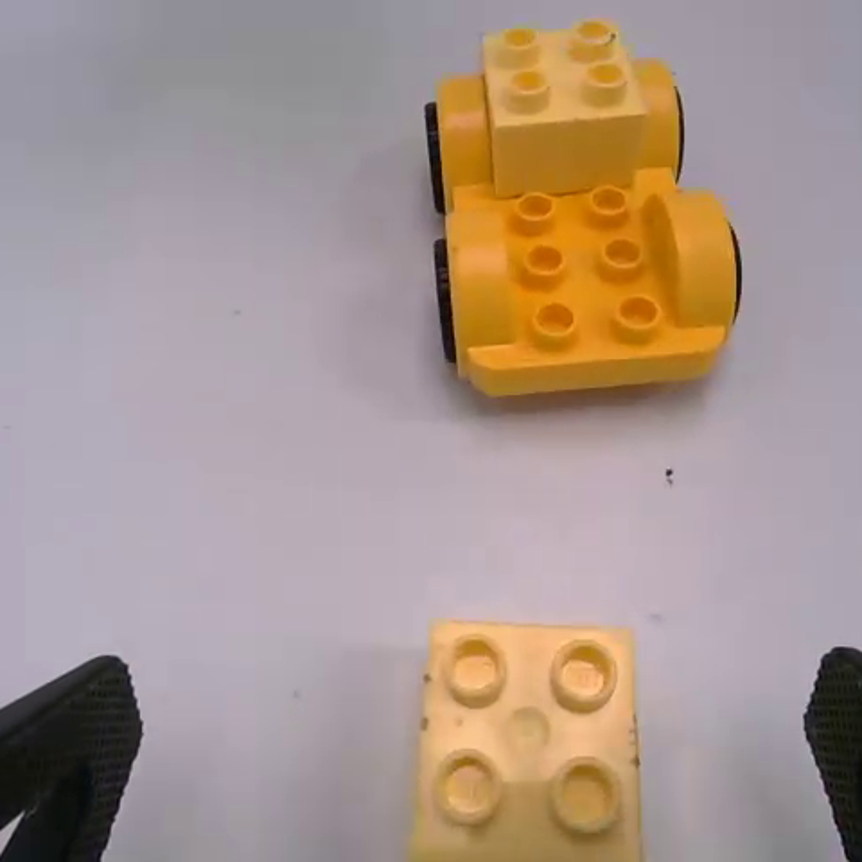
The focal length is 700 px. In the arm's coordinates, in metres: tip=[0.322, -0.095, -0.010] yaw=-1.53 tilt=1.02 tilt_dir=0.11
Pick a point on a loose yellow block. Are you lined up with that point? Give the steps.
Loose yellow block: at (527, 764)
Going straight down, the gripper lands at: (482, 705)
Gap right in the image ≈ 0.006 m
Gap up in the image ≈ -0.008 m
Image right, in the arm's axes = (cos(yaw), sin(yaw)) = (cos(-1.53), sin(-1.53)) = (0.041, -0.999)
Image up, in the arm's axes = (-sin(yaw), cos(yaw)) = (0.999, 0.041)
Move = gap right × image right + gap up × image up = 0.006 × (0.041, -0.999) + (-0.008) × (0.999, 0.041) = (-0.008, -0.006) m
Goal = tip + move = (0.322, -0.095) + (-0.008, -0.006) = (0.314, -0.101) m
Length of the move = √((-0.008)² + (-0.006)²) = 0.010 m
Lined up (within 0.02 m)? 0.010 < 0.02, so yes
